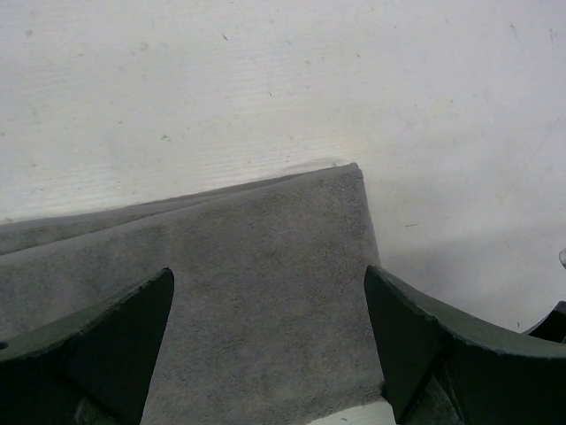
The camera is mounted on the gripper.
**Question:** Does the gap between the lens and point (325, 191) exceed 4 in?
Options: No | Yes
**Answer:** Yes

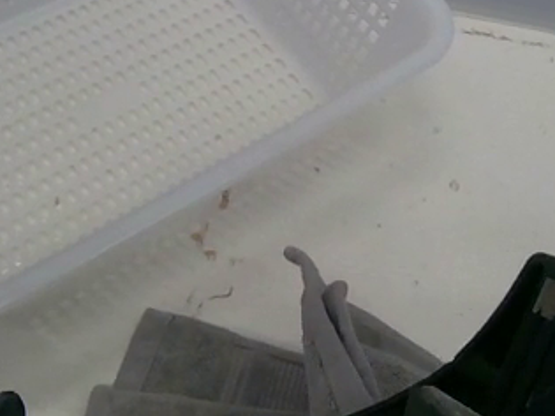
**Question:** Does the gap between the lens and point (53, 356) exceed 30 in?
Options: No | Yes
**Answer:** No

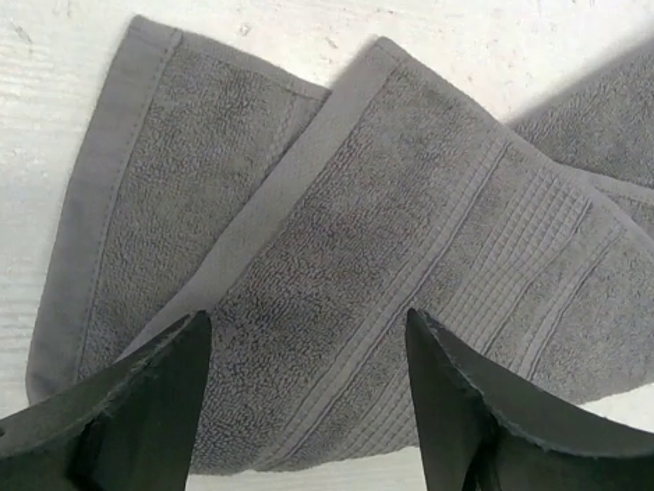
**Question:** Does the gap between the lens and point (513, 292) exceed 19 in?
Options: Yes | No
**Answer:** No

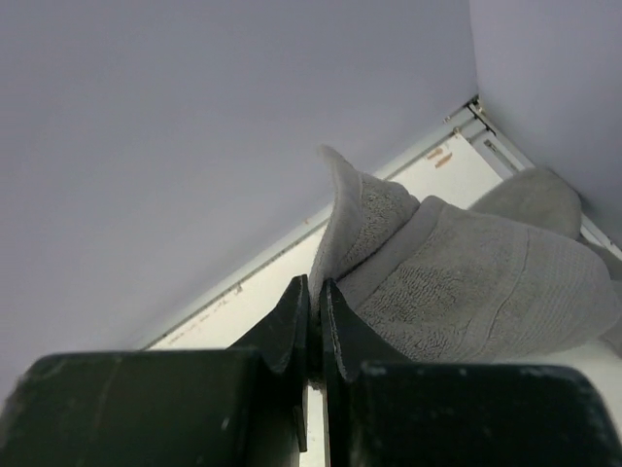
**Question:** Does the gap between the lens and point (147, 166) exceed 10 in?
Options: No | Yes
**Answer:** Yes

